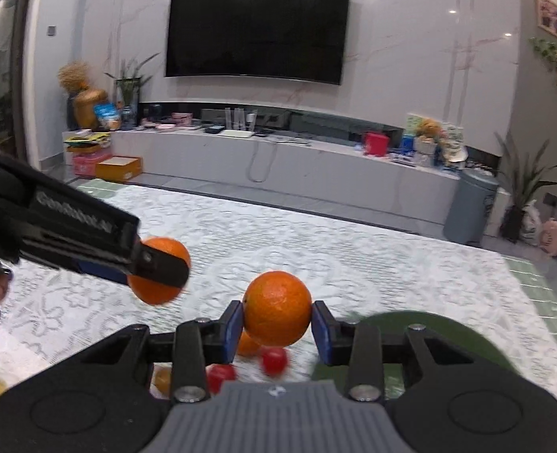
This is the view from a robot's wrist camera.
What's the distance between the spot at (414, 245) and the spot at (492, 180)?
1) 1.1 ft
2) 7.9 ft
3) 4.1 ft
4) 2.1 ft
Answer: 3)
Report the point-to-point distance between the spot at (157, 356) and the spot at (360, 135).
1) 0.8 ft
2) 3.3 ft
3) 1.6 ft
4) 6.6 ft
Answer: 4)
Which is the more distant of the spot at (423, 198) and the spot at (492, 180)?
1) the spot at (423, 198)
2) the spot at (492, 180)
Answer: 1)
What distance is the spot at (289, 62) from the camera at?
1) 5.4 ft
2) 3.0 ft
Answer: 1)
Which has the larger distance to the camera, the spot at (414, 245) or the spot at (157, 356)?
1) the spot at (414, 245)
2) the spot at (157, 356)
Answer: 1)
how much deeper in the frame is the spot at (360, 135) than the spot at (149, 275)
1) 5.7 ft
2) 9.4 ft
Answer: 1)
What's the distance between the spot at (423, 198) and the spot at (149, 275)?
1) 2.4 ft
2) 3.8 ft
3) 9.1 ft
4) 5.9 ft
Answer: 4)
